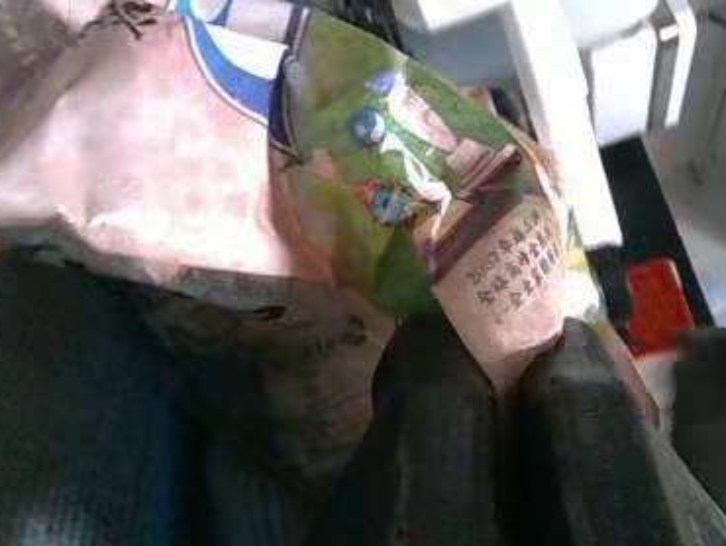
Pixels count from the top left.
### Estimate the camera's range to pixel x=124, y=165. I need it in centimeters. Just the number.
7.4

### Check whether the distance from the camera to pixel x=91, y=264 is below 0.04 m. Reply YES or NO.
NO

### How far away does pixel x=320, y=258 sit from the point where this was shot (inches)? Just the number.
3.4

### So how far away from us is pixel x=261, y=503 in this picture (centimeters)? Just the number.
10.5

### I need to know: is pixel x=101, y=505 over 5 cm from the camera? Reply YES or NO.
YES

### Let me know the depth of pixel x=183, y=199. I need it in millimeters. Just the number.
78

